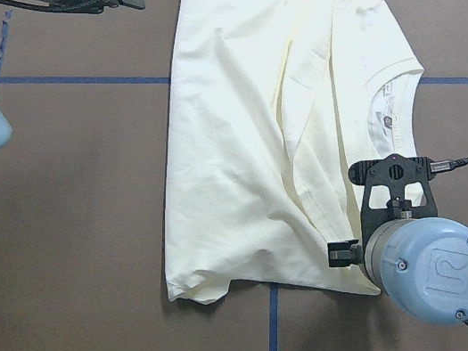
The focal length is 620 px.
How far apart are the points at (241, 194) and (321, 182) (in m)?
0.107
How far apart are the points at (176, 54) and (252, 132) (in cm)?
16.5
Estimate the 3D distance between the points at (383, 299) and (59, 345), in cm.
40.6
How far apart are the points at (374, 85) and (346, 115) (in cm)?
6.9
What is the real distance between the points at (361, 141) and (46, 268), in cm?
44.3
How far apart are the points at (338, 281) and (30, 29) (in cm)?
58.2
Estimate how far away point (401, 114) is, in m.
0.880
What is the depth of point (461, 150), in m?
0.857
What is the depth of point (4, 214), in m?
0.824
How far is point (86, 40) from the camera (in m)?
0.925
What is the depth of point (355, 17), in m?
0.920
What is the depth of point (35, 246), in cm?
81.1
